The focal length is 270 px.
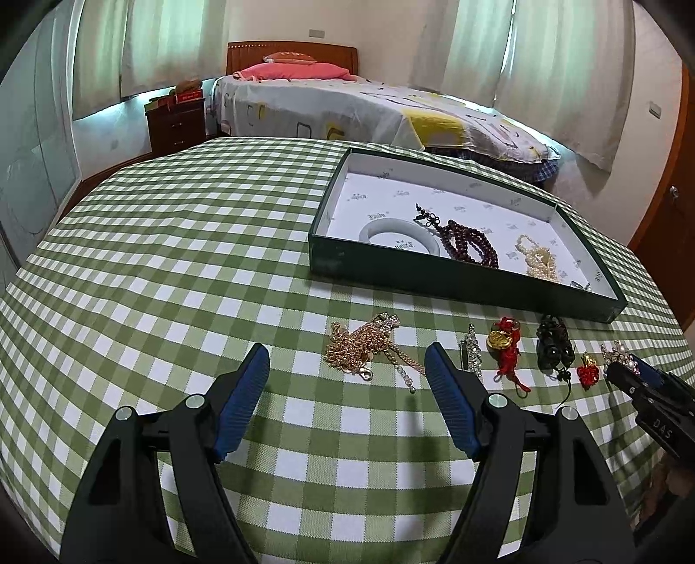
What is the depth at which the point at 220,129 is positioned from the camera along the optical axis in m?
1.555

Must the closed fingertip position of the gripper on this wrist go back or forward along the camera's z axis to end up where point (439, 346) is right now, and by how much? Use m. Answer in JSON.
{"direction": "back", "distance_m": 0.023}

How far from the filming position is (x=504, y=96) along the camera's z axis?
4.006 feet

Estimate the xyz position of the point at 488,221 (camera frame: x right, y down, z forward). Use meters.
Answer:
(0.168, -0.069, 0.283)

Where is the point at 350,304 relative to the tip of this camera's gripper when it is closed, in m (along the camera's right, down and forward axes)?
(0.002, -0.019, 0.043)

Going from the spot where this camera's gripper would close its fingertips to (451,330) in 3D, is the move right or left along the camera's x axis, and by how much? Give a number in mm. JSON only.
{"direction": "right", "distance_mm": 69}

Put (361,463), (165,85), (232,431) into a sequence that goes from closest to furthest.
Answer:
(232,431) < (361,463) < (165,85)

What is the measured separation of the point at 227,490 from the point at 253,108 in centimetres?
135.9

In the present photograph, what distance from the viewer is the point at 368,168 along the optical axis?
32.4 centimetres

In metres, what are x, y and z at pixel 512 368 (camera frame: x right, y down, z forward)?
(0.105, 0.057, 0.141)

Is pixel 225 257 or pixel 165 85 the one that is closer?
pixel 225 257

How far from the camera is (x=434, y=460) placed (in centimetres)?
10.6

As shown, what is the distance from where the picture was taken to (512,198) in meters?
0.317

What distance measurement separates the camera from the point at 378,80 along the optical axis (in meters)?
2.038

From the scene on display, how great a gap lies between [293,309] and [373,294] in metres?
0.055

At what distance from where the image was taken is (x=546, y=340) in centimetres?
15.2

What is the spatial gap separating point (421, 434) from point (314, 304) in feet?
0.335

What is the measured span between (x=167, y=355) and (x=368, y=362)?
11.9 cm

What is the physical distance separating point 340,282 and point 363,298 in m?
0.021

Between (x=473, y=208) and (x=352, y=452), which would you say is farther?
(x=473, y=208)

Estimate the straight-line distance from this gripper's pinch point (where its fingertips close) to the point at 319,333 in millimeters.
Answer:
30

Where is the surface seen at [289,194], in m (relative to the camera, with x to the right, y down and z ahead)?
(-0.062, -0.092, 0.273)

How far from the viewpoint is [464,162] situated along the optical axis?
0.503 m

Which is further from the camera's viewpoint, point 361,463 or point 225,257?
point 225,257

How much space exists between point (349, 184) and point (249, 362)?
0.831 ft

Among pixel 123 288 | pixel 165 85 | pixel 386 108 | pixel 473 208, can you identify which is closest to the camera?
pixel 123 288

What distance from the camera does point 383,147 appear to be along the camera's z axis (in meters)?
0.458
